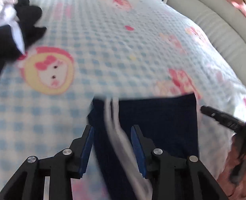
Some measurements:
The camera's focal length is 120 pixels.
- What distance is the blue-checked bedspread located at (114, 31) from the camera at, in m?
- About 0.346 m.
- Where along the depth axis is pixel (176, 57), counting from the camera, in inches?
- Approximately 17.7 in.
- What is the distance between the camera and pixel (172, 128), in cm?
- I'd estimate 23.9 cm.
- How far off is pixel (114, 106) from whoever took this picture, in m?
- Roughly 0.209 m from the viewpoint.
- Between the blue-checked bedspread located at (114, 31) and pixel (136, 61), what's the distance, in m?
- They're about 0.137 m apart.
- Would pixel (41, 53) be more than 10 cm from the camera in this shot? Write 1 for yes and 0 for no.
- 1
